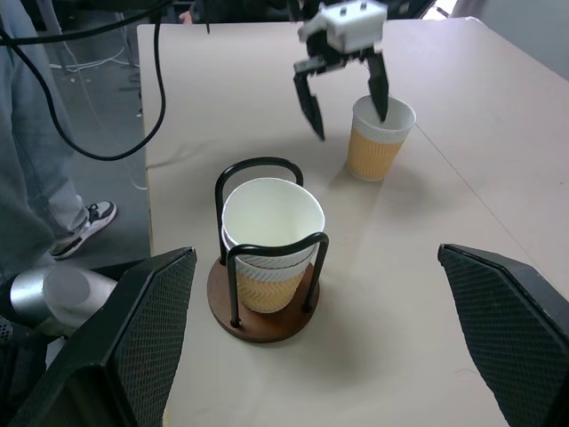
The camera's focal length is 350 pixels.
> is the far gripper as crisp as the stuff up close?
No, the far gripper looks a bit blurry while the closer objects are sharper.
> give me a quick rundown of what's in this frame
A wrist-camera view of a pale tabletop with paper cups in a black wire holder on a round brown base, another paper cup behind it, a second robot gripper near that cup, and someone's leg and sneaker at the left.
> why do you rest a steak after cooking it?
Resting lets the juices settle back into the meat so fewer run out when you cut it.
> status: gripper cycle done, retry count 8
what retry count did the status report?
The retry count is 8.
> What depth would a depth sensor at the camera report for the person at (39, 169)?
Maybe 0.790m.
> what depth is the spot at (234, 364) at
The camera is 0.288m from the spot at (234, 364).
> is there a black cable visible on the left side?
Yes, there is.
